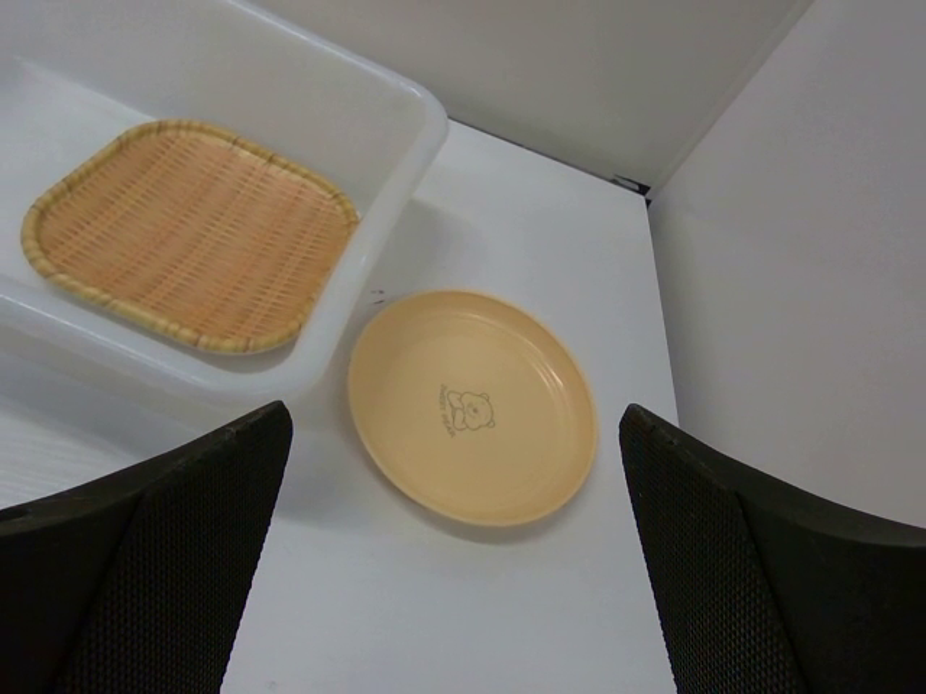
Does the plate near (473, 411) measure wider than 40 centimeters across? Nope.
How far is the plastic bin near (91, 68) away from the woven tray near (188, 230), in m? Roughly 0.191 meters.
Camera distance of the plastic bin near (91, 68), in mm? Approximately 475 millimeters.
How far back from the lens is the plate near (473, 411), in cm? About 43.8 centimeters.
